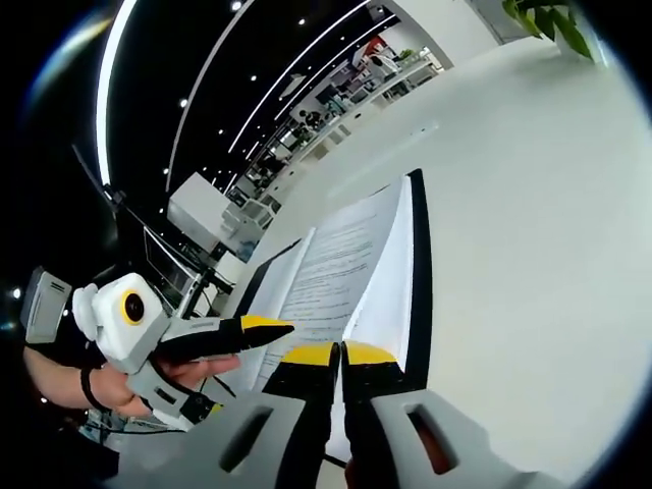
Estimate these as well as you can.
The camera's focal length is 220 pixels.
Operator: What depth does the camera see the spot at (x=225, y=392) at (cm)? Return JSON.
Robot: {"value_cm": 27}
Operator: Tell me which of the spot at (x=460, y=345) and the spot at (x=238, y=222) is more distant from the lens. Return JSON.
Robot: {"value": "spot at (x=238, y=222)"}
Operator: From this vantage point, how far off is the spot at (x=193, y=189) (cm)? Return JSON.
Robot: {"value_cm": 397}
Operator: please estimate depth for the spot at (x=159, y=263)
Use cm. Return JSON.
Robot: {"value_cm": 62}
